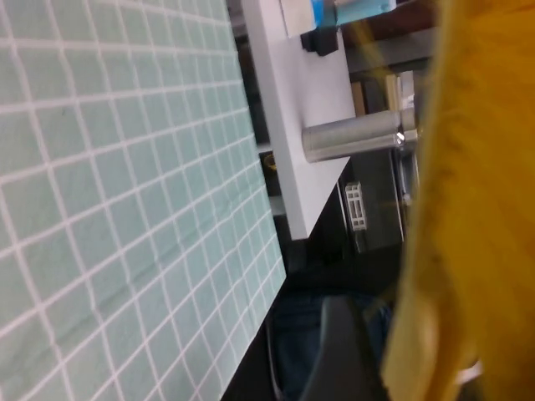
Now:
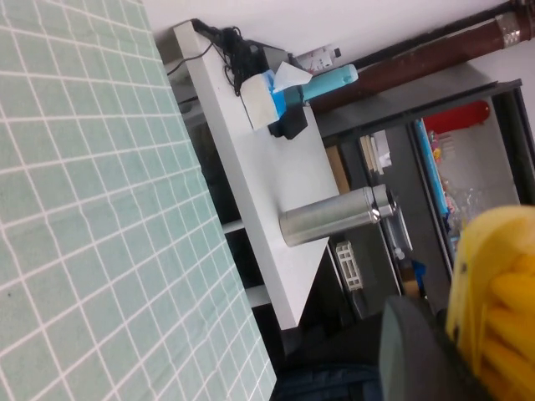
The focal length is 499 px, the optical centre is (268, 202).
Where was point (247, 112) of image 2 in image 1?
[284, 17]
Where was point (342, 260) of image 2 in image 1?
[350, 199]
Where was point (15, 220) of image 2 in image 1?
[71, 42]
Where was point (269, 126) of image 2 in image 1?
[302, 37]
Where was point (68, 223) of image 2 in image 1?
[118, 64]
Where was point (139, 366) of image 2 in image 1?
[170, 220]
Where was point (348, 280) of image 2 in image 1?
[353, 220]
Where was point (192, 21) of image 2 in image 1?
out of view
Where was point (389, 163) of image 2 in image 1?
[411, 106]
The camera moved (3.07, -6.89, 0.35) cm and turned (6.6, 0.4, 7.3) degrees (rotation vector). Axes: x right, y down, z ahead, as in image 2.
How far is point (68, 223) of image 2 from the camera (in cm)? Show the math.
Match in image 1: (118, 64)
Lens distortion: small
Without the rotation = (118, 64) rotated by (-6.6, -0.4, -7.3) degrees = (105, 144)
Parallax in y = 144 − 223 = -79 px
Pixels from centre = 144 − 202 = -58 px
Depth = (focal length × move down − pixels from centre × move ahead) / parallax = (499 × (-6.89) − (-58) × 0.35) / (-79) = (-3438.11 − (-20.3)) / (-79) = -3417.81 / (-79) = 43.3 cm
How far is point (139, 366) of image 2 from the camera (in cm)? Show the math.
Match in image 1: (170, 220)
Lens distortion: small
Without the rotation = (170, 220) rotated by (-6.6, -0.4, -7.3) degrees = (172, 291)
Parallax in y = 291 − 366 = -75 px
Pixels from centre = 291 − 202 = 89 px
Depth = (focal length × move down − pixels from centre × move ahead) / parallax = (499 × (-6.89) − 89 × 0.35) / (-75) = (-3438.11 − 31.15) / (-75) = -3469.26 / (-75) = 46.3 cm
